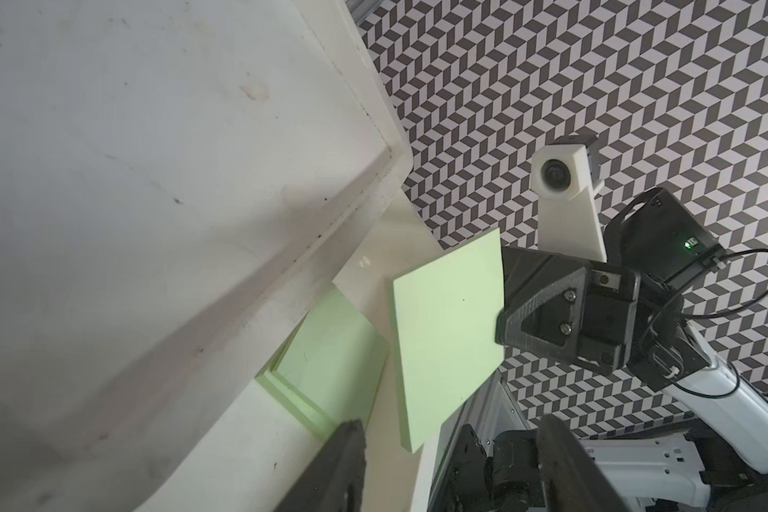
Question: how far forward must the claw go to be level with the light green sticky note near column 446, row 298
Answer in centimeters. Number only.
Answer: 6.9

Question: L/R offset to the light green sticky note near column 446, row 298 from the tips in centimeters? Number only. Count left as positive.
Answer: -0.6

